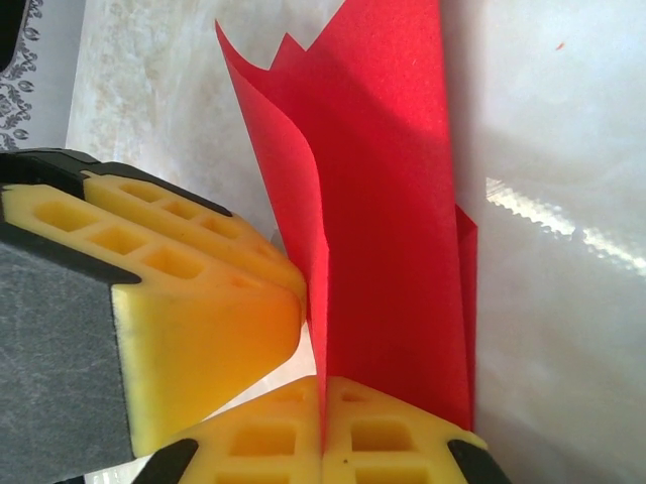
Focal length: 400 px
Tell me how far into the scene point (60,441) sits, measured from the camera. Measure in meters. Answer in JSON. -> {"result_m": 0.064}
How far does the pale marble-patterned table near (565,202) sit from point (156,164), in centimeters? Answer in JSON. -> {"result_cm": 20.2}
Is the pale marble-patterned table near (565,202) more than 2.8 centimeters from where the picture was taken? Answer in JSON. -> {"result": true}
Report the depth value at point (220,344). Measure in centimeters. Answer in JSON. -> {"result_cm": 7.5}
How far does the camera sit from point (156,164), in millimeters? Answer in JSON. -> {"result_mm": 215}
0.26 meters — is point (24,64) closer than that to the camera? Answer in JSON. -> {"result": false}
